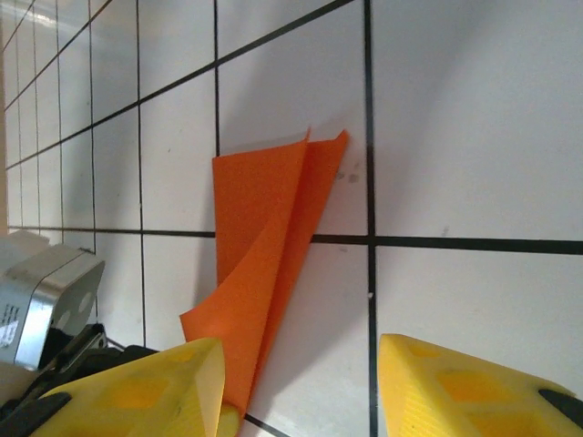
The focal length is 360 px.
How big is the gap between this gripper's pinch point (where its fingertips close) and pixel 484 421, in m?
0.046

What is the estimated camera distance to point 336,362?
156 mm

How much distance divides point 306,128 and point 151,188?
0.150 m

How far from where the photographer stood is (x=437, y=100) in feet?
0.408

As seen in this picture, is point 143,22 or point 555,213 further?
point 143,22

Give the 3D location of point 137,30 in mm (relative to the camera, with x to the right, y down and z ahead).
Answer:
(-119, -148, 275)

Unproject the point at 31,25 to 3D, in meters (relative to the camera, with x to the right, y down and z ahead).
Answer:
(-0.351, -0.267, 0.482)

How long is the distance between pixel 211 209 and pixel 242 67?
8.2 cm

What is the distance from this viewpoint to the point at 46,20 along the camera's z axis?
0.433 metres

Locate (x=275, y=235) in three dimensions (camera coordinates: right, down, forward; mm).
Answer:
(-8, 6, 174)

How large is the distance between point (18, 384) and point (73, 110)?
0.303 metres

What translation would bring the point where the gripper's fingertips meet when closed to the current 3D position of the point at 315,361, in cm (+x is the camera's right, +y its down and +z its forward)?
(0.9, 2.9, 7.1)

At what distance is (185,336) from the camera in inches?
9.12

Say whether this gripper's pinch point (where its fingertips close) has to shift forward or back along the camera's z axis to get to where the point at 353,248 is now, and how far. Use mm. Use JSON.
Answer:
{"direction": "forward", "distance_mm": 56}

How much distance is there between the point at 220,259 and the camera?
20.9 centimetres

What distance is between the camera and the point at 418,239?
0.428 ft

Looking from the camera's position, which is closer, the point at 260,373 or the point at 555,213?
the point at 555,213

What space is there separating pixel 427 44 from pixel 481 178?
52mm

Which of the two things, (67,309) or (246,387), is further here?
(246,387)

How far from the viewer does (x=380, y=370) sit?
0.091 meters

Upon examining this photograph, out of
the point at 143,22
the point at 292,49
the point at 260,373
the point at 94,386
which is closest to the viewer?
the point at 94,386

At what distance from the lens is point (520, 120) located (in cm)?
10.8

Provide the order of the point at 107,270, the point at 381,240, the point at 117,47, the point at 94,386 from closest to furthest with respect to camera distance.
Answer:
the point at 94,386, the point at 381,240, the point at 117,47, the point at 107,270

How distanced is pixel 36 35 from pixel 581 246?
1.991 ft

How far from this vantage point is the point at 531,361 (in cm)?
10.8

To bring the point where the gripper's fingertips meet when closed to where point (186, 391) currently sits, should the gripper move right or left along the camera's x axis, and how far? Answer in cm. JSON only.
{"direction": "left", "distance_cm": 2.2}

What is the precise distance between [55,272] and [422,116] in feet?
0.516
